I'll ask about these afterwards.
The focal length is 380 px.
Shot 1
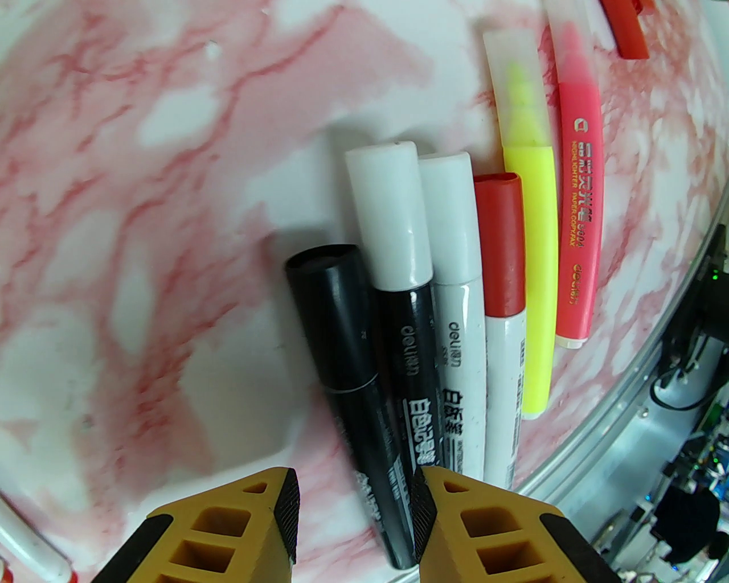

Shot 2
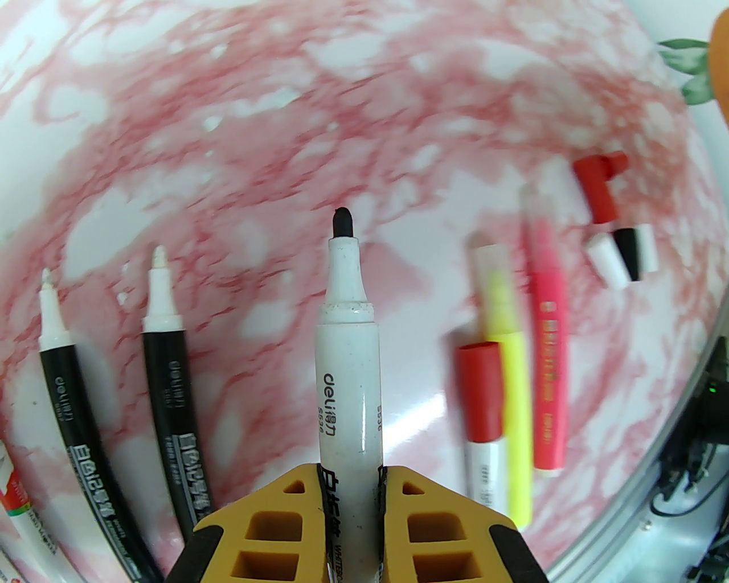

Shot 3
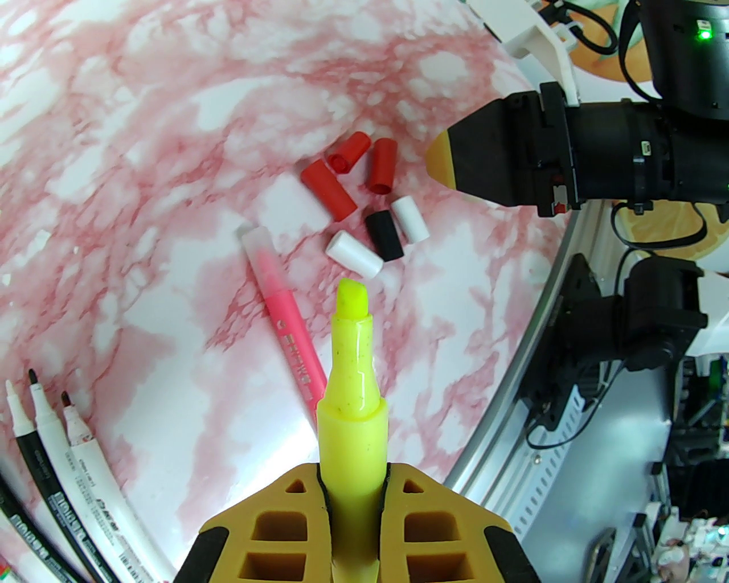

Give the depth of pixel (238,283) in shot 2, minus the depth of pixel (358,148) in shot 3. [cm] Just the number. -10.8
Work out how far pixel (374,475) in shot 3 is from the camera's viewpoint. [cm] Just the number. 7.5
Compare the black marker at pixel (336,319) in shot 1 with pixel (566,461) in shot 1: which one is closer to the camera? black marker at pixel (336,319) in shot 1
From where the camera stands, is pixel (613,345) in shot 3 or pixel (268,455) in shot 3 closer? pixel (268,455) in shot 3
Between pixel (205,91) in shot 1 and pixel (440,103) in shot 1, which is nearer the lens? pixel (205,91) in shot 1
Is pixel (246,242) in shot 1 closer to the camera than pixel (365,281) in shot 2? Yes
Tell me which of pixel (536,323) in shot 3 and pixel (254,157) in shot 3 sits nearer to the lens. pixel (254,157) in shot 3
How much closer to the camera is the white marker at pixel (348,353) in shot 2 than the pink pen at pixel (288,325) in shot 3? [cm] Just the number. 11.7
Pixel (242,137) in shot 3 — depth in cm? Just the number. 21.0
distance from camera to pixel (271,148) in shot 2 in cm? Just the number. 13.1
